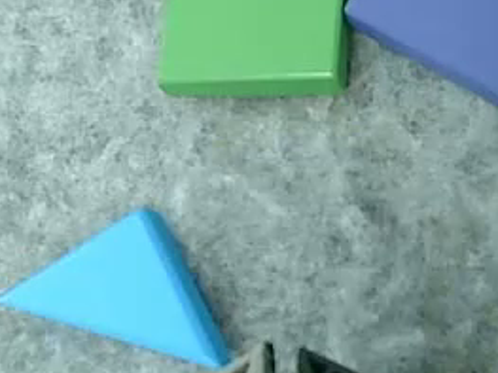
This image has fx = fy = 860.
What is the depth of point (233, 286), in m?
0.156
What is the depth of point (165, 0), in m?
0.167
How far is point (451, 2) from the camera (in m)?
0.154
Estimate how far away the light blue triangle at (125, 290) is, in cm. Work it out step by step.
Physical size ≈ 2.4 cm
Edge pixels: (111, 337), (150, 208)
Apparent size = √((150 − 111)² + (337 − 208)²) = 135 px
Depth = focal length × physical size ÷ apparent size = 860 × 2.4 ÷ 135 = 15.3 cm
